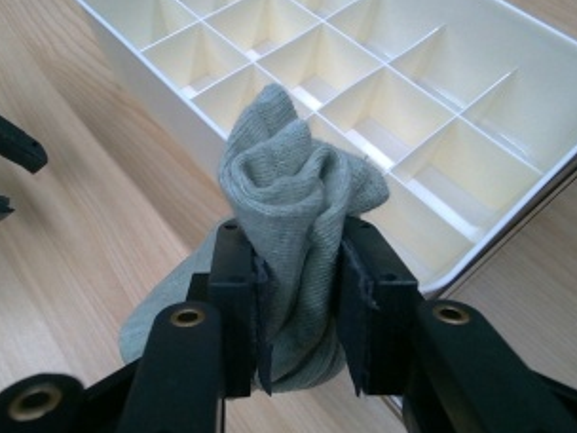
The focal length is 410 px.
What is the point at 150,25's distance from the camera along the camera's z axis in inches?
12.51

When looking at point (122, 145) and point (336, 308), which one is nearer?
point (336, 308)

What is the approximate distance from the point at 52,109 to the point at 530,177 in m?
0.33

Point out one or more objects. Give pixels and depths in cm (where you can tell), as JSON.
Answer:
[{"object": "sock", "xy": [302, 215], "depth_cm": 8.2}, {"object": "box", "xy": [428, 78]}]

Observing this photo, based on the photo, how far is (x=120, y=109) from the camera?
30.7 cm

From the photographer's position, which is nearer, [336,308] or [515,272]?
[336,308]

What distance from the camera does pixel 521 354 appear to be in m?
0.23

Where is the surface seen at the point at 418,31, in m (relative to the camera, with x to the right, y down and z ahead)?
(0.093, -0.134, 0.306)

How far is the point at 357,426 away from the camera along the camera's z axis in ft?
0.70

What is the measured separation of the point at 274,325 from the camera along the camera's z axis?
0.09 m

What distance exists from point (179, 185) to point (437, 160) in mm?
175

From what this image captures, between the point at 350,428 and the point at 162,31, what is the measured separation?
1.022ft

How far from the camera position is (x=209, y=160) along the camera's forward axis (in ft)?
0.81

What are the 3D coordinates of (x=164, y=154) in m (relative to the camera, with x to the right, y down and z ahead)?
(-0.089, -0.044, 0.288)

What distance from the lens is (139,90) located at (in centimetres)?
27.4

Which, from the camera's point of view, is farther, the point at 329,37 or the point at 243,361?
the point at 329,37

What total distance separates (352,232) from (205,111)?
0.20m

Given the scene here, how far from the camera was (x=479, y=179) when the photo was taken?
26.7 cm
